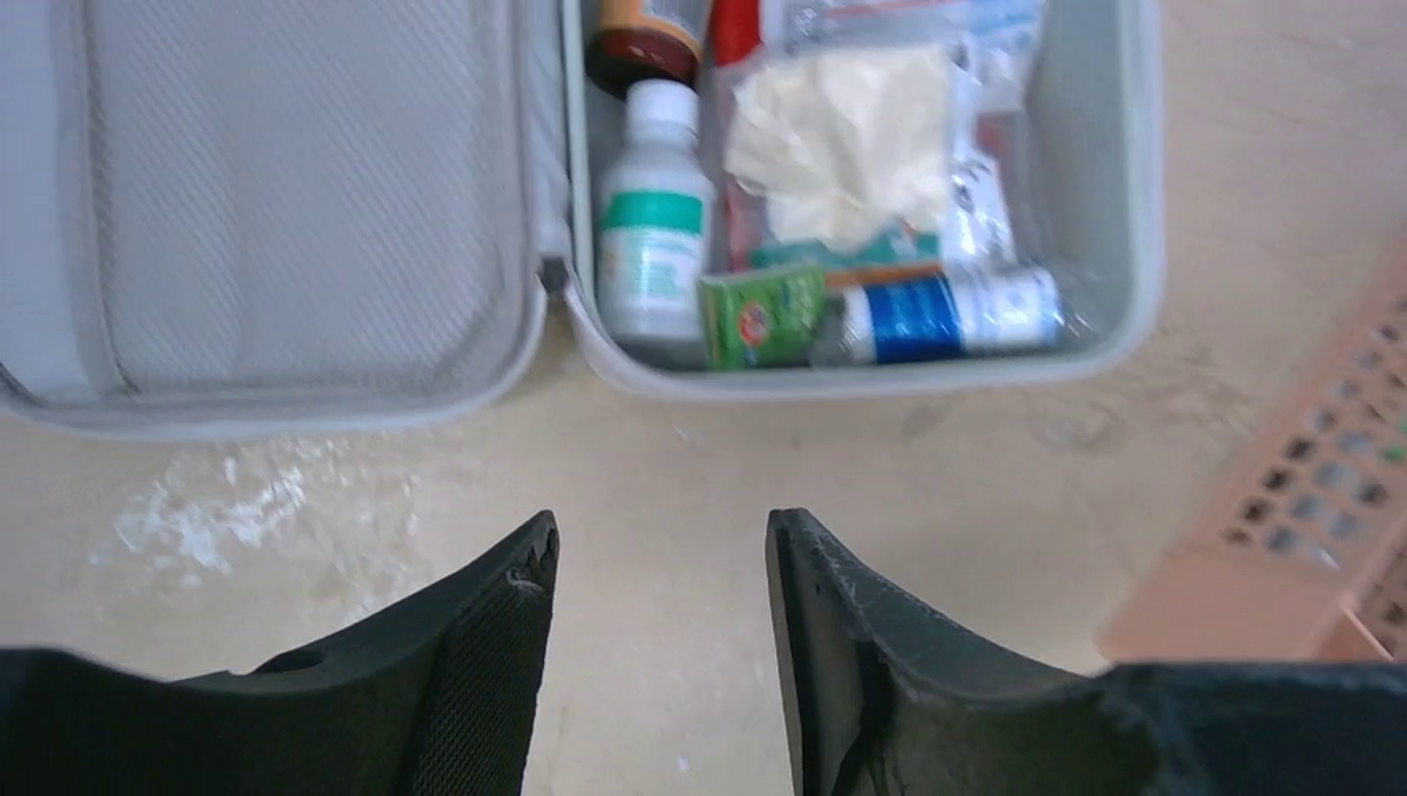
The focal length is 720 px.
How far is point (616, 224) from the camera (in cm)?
26.8
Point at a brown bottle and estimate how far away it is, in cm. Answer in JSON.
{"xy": [647, 42], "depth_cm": 26.4}
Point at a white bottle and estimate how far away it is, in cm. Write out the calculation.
Pixel: (657, 219)
Opposite edges: (603, 219), (711, 226)
Apparent size = √((711 - 603)² + (226 - 219)²) = 108 px
Physical size ≈ 4.1 cm
Depth = focal length · physical size / apparent size = 720 · 4.1 / 108 = 27.3 cm
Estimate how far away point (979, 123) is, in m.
0.301
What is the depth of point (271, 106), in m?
0.228
